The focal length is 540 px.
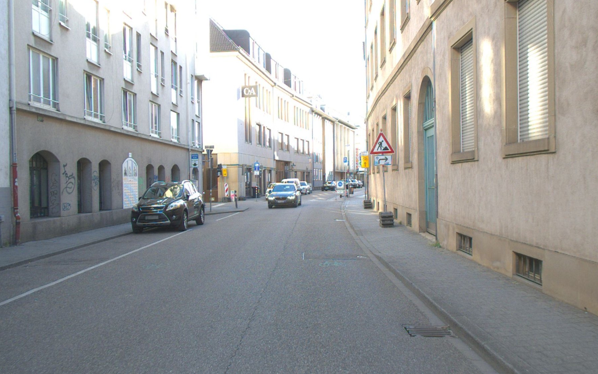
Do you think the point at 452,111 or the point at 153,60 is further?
the point at 153,60

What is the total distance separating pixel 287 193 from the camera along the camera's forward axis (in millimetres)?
32831

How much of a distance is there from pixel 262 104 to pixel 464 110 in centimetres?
4692

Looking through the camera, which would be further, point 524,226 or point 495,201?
point 495,201

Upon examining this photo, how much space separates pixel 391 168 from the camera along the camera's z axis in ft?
68.9

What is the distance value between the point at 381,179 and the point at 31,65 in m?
14.8

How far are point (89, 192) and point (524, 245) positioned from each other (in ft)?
50.2

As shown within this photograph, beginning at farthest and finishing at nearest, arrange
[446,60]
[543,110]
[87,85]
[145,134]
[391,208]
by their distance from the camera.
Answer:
[145,134] > [391,208] > [87,85] > [446,60] > [543,110]

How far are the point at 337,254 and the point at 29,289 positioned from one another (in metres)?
5.91

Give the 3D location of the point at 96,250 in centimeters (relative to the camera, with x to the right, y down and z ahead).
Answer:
(-506, 151, 1352)

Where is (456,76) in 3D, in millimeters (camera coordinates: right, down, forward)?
(3170, -2119, 10815)

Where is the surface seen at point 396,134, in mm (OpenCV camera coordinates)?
(3663, -1894, 20190)

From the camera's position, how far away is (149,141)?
24.8 metres

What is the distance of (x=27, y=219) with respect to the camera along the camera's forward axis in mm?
14615

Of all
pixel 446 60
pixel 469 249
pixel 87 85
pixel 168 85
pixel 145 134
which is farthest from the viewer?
pixel 168 85

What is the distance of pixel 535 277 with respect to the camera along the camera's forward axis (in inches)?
291

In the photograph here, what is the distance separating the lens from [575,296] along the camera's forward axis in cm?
622

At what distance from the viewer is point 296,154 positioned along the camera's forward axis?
72.8 metres

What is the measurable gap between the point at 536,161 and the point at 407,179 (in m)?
9.98

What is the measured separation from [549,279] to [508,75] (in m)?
2.97

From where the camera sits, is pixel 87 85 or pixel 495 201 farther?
pixel 87 85

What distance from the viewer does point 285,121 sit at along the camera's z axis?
6669 centimetres

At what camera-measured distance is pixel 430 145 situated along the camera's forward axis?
1448 cm
